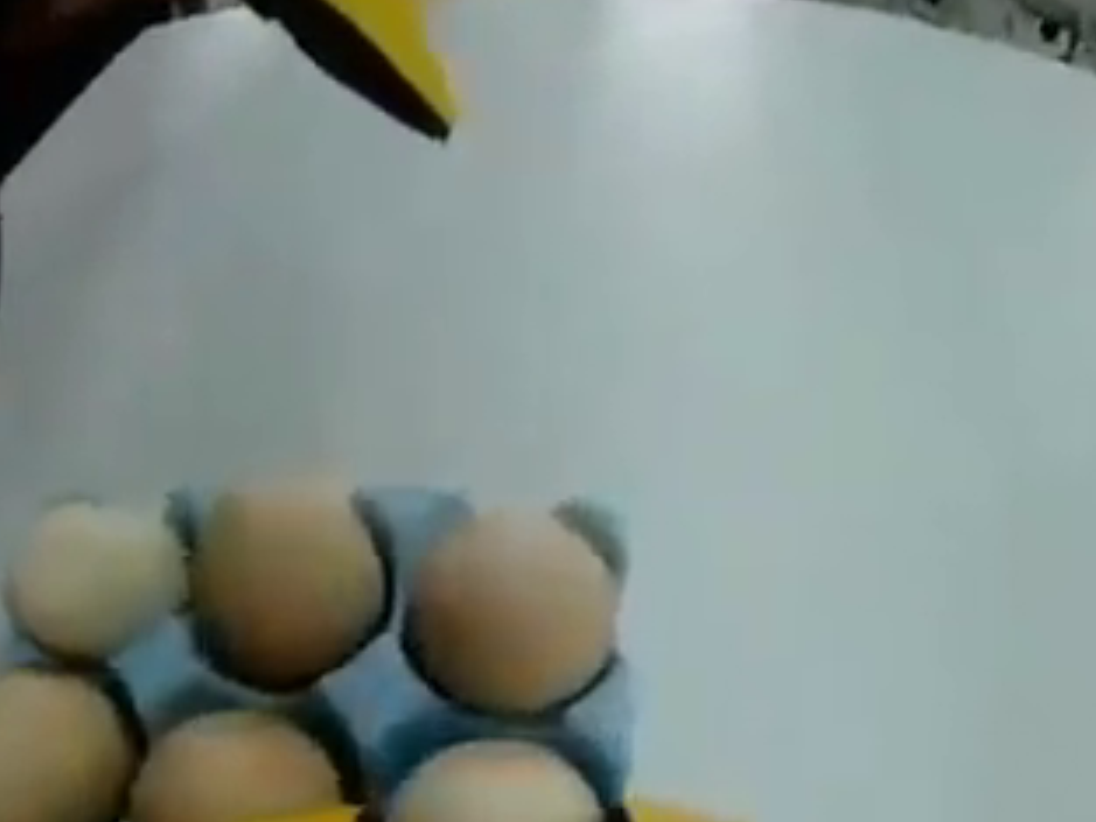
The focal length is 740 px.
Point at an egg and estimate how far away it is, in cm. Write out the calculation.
Location: (509, 620)
Endpoints: (407, 612), (614, 612)
Apparent span = 614 - 407 = 207 px
Actual span ≈ 3.9 cm
Depth = focal length * actual span / apparent span = 740 * 3.9 / 207 = 13.9 cm
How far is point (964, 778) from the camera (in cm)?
14.1
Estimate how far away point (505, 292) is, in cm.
24.1
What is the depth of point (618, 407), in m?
0.210
